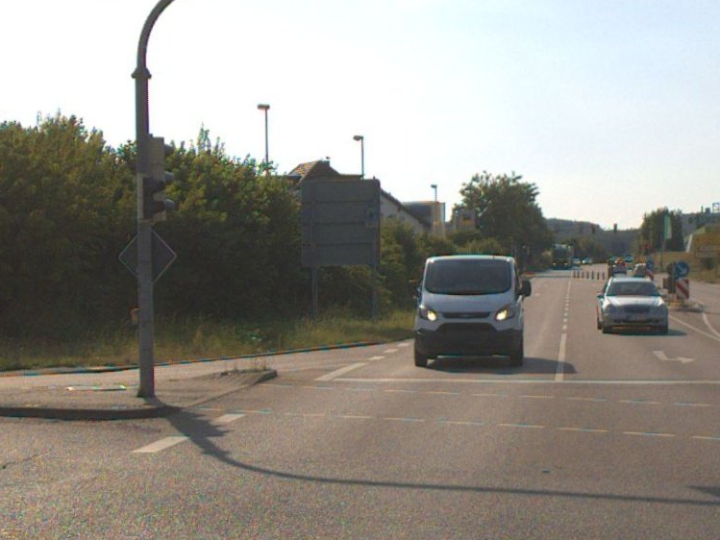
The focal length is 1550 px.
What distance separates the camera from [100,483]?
12.0 metres

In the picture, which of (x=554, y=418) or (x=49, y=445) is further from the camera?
(x=554, y=418)

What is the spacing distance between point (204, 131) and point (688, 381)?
37092mm

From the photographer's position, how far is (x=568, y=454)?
13.8 m

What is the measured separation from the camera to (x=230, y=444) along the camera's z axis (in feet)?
48.6

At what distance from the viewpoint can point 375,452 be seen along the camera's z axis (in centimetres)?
1407

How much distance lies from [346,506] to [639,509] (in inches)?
78.4

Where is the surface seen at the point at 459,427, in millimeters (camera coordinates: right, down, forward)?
(1056, 1588, 16453)

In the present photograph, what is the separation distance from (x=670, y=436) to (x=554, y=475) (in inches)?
136

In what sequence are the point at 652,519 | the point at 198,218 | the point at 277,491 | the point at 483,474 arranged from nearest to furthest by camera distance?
the point at 652,519, the point at 277,491, the point at 483,474, the point at 198,218

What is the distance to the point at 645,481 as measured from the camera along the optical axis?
39.2 ft

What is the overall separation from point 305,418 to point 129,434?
94.1 inches

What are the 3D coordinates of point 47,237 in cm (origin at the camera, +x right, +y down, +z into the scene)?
(-786, -78, 3902)

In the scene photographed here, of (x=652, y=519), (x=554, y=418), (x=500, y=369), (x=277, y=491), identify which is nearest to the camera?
(x=652, y=519)

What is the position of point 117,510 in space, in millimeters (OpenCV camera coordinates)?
(-1650, 1565, 10574)

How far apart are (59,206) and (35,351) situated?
582 centimetres

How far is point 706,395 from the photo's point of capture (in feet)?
67.3

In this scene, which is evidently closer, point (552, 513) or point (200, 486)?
point (552, 513)

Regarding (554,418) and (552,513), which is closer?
(552,513)

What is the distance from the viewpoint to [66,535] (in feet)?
31.0

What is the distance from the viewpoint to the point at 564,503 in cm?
1079

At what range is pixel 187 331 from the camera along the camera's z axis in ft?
123

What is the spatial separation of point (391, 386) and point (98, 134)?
2009 centimetres
